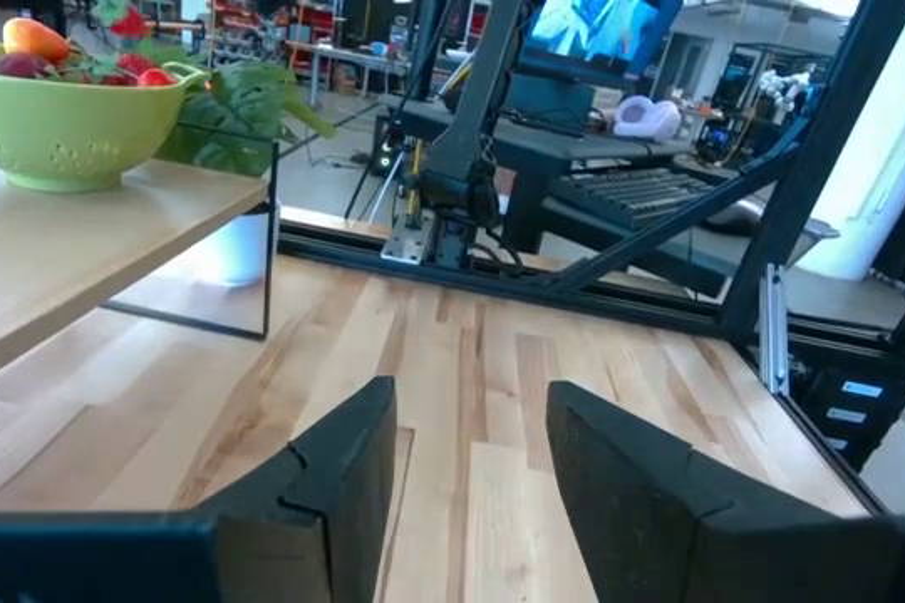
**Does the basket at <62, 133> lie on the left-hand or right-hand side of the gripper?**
left

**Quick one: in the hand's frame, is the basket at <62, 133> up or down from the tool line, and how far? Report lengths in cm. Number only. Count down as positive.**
-4.4

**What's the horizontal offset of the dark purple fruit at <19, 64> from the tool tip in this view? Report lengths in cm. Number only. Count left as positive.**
26.3

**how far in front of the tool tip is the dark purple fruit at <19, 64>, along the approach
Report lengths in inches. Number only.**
10.5

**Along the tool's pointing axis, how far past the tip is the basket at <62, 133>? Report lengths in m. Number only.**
0.212

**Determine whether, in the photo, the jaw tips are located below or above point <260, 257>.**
below

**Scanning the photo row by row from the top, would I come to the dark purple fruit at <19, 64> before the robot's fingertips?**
yes

